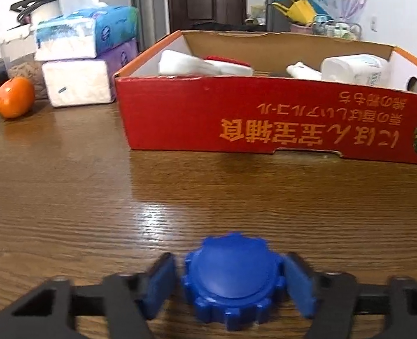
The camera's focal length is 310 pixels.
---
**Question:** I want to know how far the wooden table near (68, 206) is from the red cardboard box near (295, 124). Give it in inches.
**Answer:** ~7.5 in

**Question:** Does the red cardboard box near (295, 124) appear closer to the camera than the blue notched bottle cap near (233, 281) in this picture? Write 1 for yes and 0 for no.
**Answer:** 0

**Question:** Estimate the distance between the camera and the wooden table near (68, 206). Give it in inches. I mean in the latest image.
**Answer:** ~8.7 in

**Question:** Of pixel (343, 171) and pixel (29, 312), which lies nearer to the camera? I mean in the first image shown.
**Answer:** pixel (29, 312)

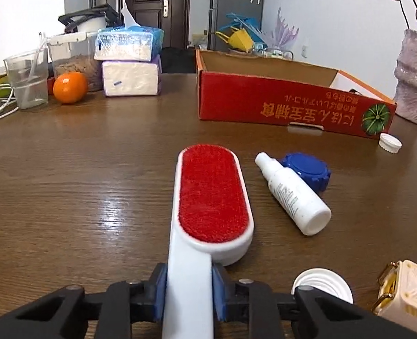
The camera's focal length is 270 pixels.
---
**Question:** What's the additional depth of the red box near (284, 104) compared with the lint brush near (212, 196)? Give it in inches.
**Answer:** ~7.3 in

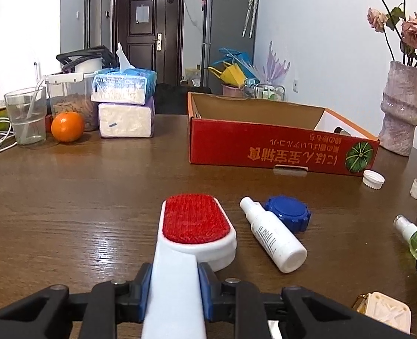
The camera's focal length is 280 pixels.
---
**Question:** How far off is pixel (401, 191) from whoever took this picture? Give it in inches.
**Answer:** ~16.5 in

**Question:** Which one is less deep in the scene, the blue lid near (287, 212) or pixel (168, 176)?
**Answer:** the blue lid near (287, 212)

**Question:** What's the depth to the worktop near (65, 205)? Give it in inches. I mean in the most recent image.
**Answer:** ~11.5 in

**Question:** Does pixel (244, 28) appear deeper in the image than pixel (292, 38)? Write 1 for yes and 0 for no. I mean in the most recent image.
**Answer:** 1

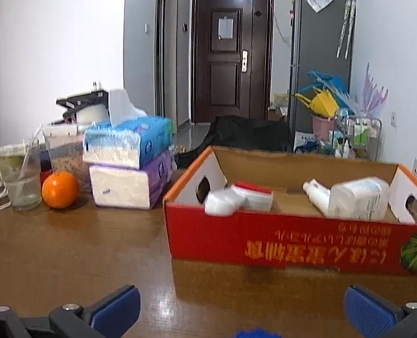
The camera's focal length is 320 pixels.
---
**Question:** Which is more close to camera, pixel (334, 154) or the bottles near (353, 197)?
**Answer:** the bottles near (353, 197)

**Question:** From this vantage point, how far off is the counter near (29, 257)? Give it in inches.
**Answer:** ~14.1 in

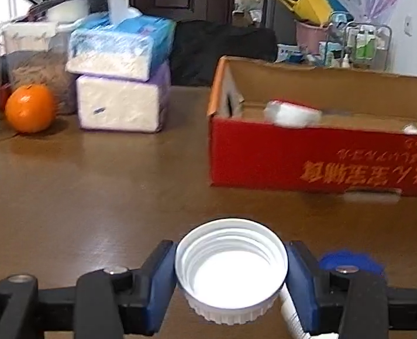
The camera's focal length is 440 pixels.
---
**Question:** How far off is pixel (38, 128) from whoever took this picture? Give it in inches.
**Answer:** ~19.7 in

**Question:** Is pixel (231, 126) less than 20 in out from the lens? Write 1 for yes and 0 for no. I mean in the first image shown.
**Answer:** 1

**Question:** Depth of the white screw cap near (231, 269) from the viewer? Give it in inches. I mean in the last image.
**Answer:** ~5.8 in

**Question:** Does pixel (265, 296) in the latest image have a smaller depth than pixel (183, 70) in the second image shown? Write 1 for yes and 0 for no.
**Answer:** 1

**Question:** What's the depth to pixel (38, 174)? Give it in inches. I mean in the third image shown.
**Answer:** ~14.0 in

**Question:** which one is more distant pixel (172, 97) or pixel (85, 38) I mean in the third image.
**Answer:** pixel (85, 38)

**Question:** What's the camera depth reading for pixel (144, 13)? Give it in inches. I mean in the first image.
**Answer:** ~135.1 in

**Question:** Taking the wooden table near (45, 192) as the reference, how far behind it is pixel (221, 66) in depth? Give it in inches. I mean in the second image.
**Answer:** ~12.8 in

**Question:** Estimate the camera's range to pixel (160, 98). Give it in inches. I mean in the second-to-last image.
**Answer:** ~148.4 in

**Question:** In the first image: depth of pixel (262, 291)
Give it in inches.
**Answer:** ~5.0 in

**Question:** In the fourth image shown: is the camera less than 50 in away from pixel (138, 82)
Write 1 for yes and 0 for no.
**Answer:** 0

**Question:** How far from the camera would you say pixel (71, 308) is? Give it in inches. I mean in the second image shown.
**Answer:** ~2.7 in

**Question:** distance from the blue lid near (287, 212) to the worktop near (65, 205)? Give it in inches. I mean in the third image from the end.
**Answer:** ~9.8 in

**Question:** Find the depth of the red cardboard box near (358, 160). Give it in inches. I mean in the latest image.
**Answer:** ~15.4 in

